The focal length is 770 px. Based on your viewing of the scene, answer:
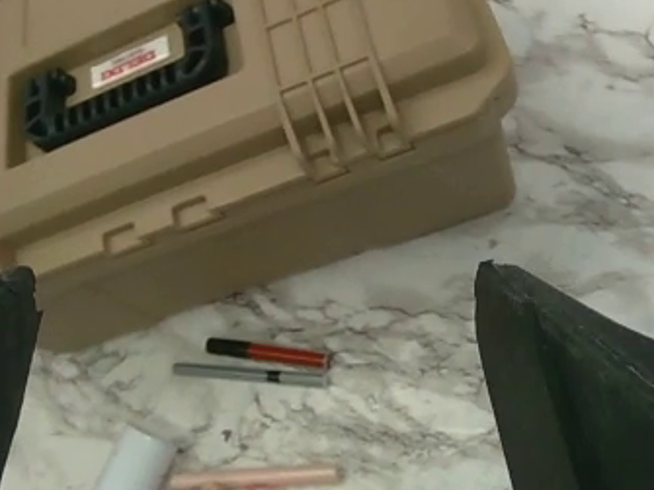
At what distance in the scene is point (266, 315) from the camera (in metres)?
0.615

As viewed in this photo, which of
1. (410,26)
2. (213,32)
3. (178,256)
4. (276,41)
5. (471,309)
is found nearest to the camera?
(410,26)

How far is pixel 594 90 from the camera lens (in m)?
0.588

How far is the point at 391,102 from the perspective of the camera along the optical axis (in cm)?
40.1

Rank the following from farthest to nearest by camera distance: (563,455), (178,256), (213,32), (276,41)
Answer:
(178,256) → (213,32) → (276,41) → (563,455)

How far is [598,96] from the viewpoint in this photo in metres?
0.586

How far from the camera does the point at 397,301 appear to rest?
22.89 inches

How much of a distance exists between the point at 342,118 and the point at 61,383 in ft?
1.278

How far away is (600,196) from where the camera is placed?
55.7cm

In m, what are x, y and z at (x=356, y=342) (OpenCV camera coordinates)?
(0.021, 0.072, 0.581)

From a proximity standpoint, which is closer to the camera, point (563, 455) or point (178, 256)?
point (563, 455)

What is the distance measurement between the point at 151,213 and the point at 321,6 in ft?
0.515

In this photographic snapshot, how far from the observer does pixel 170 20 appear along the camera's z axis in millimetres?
490

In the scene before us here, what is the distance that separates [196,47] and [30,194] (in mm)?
134

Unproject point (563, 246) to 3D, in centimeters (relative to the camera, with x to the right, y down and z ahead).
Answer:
(16.7, 0.0, 55.3)

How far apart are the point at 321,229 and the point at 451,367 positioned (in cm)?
13.4

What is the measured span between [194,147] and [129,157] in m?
0.040

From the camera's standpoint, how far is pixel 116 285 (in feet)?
1.762

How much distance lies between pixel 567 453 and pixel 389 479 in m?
0.448

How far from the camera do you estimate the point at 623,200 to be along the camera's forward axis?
1.804ft

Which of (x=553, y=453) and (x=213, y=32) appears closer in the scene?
(x=553, y=453)

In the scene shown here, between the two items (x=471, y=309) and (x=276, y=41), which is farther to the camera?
(x=471, y=309)

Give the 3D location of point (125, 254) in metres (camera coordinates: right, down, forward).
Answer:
(-0.125, 0.006, 0.471)
